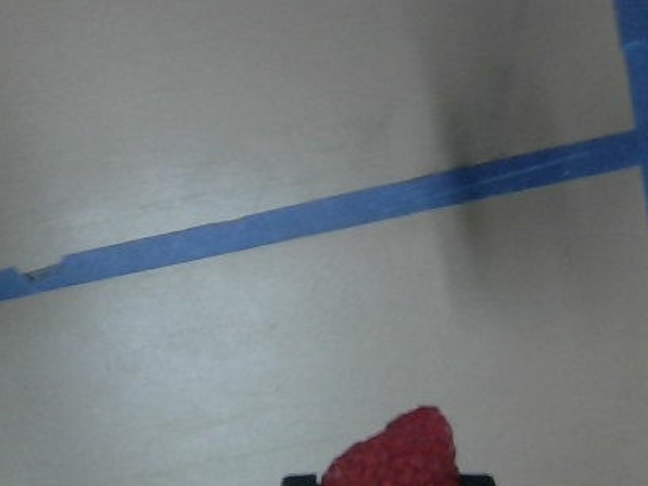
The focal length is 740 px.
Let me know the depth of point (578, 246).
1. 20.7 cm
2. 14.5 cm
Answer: 1.
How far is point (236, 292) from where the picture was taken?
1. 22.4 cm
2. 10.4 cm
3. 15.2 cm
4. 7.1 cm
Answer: 1.
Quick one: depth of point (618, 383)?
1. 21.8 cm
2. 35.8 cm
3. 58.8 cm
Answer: 1.
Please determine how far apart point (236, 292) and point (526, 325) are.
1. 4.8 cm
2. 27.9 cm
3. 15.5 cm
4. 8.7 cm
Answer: 4.
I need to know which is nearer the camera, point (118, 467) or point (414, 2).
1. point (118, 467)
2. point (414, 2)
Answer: 2.
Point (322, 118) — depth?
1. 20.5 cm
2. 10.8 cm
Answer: 1.
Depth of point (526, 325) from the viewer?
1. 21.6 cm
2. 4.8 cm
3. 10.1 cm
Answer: 1.
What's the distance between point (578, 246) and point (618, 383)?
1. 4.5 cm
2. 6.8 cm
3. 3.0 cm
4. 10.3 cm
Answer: 1.
